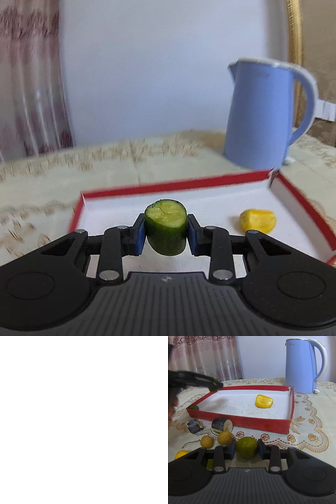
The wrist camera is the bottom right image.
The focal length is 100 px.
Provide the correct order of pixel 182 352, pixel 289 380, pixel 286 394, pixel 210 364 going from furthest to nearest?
pixel 210 364 > pixel 182 352 > pixel 289 380 > pixel 286 394

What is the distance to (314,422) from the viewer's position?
0.639 feet

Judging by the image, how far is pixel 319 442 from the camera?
0.15m

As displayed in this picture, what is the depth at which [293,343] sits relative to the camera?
250 millimetres

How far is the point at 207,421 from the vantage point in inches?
9.73

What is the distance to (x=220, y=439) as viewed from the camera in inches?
6.36

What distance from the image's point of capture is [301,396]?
0.32 metres

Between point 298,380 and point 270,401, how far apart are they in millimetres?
183

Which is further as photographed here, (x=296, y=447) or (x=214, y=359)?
(x=214, y=359)

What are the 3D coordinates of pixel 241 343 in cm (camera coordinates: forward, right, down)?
(98.5, -12.1, -103.5)

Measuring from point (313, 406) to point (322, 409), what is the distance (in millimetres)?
30

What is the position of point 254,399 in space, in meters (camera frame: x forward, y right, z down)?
(0.313, 0.009, -0.067)

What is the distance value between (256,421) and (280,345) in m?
1.02

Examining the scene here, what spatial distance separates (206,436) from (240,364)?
4.408ft

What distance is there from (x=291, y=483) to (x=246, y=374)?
141.0 centimetres

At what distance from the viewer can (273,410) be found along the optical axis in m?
0.25

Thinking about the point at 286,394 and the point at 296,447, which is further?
the point at 286,394

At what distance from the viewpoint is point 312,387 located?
318mm

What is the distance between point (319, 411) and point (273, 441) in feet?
0.58

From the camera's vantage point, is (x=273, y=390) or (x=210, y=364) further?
(x=210, y=364)

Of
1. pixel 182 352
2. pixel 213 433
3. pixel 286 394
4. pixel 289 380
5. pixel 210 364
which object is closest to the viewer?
pixel 213 433

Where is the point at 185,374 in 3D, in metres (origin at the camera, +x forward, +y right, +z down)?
(0.119, -0.109, -0.075)

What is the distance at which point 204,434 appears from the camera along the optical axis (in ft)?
0.67
